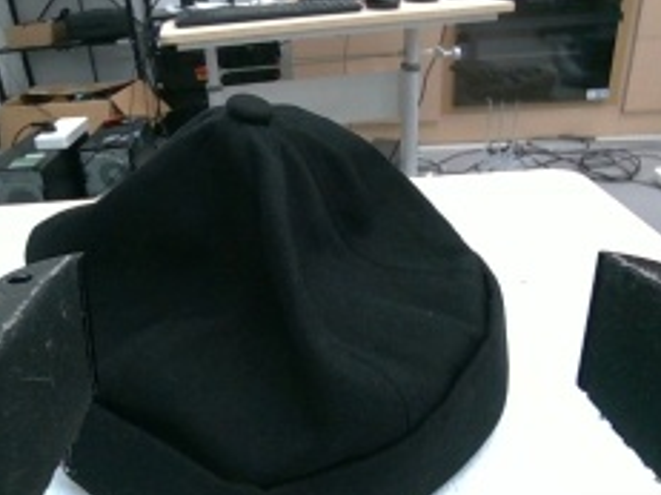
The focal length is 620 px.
What's the z-distance of the black knit hat seen at (281,307) from the camera? (in centimetres) Answer: Approximately 18.3 cm.
From the camera's point of view, is the point at (144,444) more than 40 cm away? Return a boolean. Answer: False
Say how much deeper the point at (310,18) sits than the point at (596,224). (in centimetres) Answer: Approximately 103.7 cm.
How much more distant from the viewpoint is the point at (456,50) than the point at (507,464)? (in centimetres) Answer: Approximately 229.7 cm.
What is the distance between the camera and the point at (201,87)? (in centimetres) Answer: Approximately 284.1 cm.
So how far away from us is the point at (178,347) in this picture? (in centimetres) Answer: Approximately 18.6 cm.
